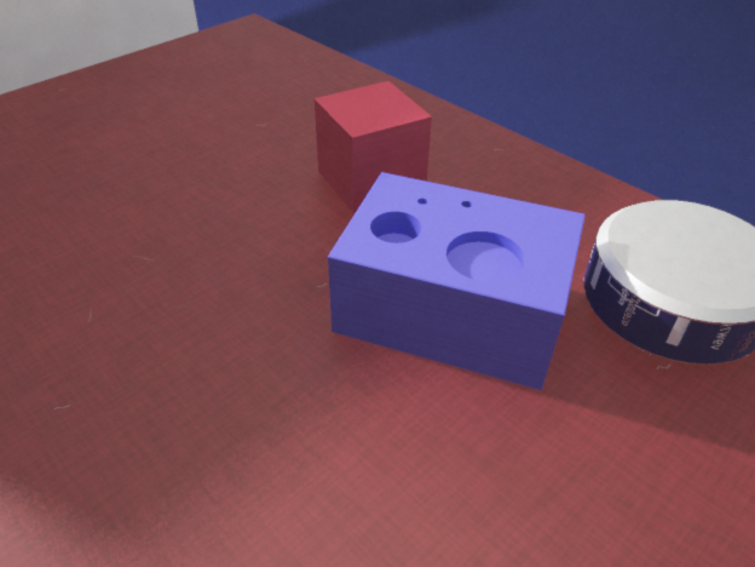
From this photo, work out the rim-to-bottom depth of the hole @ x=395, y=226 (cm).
1.3 centimetres
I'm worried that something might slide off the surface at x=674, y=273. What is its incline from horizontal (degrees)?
0°
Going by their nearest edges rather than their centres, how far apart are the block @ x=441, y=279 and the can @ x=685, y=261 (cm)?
0.9 centimetres
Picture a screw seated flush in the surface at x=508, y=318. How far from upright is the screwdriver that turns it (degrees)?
90°
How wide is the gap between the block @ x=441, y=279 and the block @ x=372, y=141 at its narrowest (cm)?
3.3 centimetres
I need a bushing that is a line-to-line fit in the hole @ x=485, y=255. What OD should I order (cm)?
3.3 centimetres
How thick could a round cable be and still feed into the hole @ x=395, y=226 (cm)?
2.3 centimetres
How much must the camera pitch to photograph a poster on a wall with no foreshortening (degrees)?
43°
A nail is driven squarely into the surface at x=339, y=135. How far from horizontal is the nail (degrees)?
1°
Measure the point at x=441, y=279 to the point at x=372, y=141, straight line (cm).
11.7 centimetres
